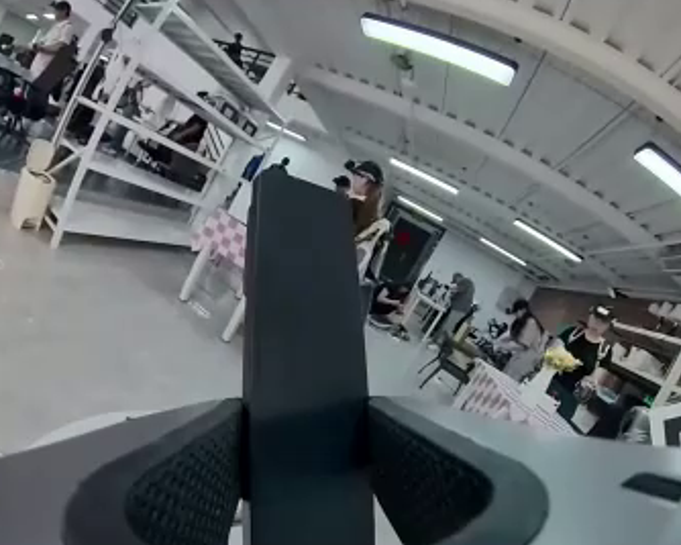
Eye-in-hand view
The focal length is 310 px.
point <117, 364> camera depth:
1233 millimeters.
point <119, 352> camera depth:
1310 millimeters.
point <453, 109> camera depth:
3202 millimeters.
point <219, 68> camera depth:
2361 millimeters.
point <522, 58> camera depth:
1908 millimeters.
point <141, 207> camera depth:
2840 millimeters.
